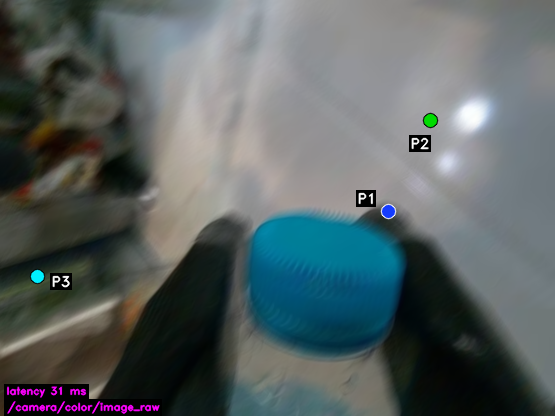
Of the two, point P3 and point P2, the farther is point P3.
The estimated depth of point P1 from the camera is 4 inches.
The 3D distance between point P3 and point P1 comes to 22 inches.
